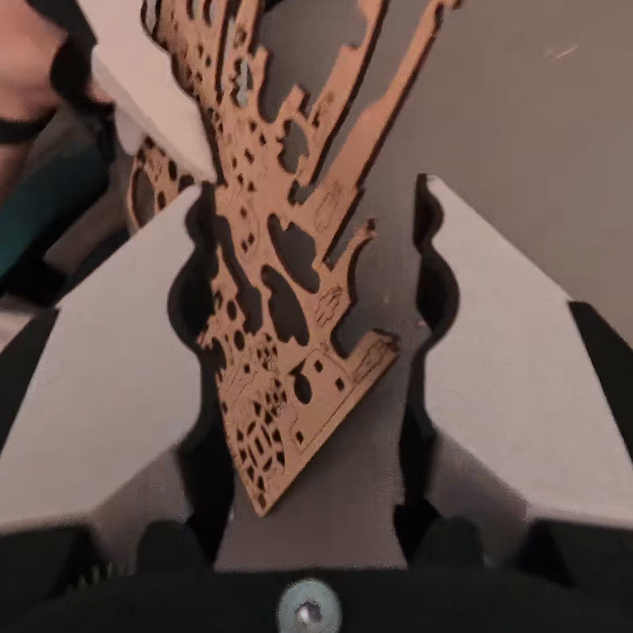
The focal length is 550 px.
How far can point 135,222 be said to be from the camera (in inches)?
10.37

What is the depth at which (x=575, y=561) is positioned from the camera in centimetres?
6.2

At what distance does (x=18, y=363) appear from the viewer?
0.274 ft

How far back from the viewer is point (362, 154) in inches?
5.41

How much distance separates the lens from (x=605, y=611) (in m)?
0.055

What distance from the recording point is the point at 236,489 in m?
0.218

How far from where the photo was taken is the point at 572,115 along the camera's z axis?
187 millimetres

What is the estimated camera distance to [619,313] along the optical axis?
0.550ft

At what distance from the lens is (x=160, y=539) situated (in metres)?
0.064
